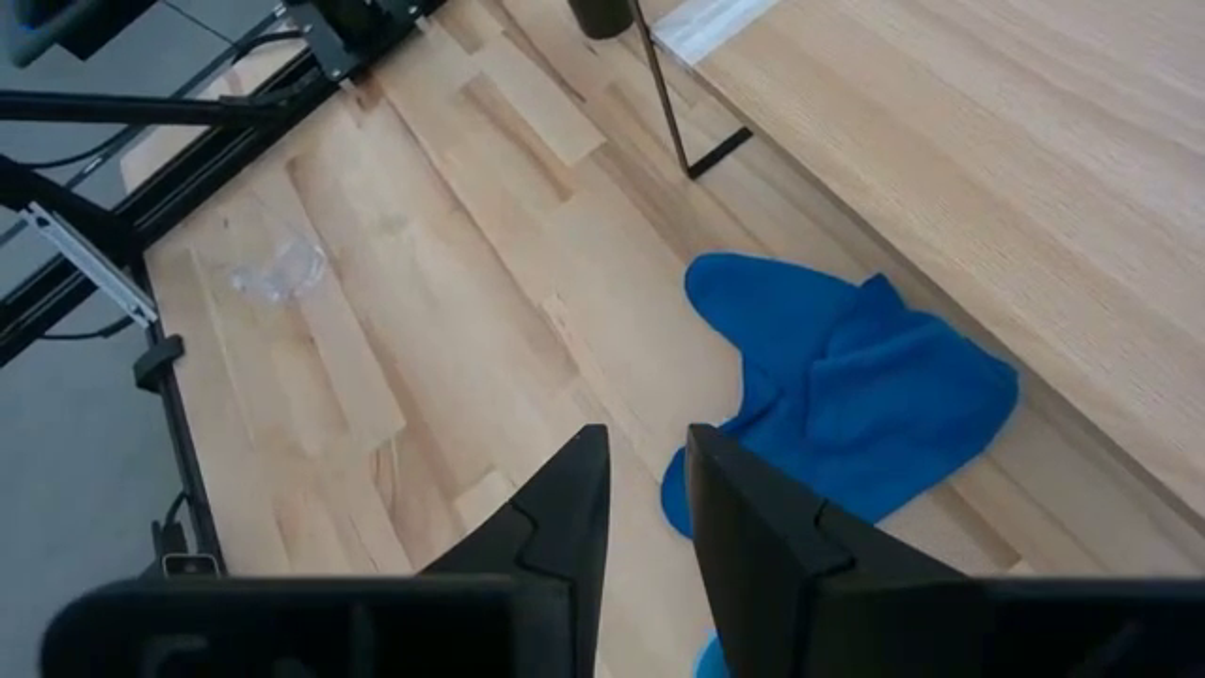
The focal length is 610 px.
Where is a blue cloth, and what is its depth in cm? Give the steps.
Location: (880, 398)
Edges: (688, 272), (961, 466)
Span in pixels = √((961 − 688)² + (466 − 272)²) = 335 px
True span ≈ 21.0 cm
Depth = focal length × true span / span in pixels = 610 × 21.0 / 335 = 38.2 cm
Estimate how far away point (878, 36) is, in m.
0.302
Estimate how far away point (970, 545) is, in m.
0.339
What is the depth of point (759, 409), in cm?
38.7
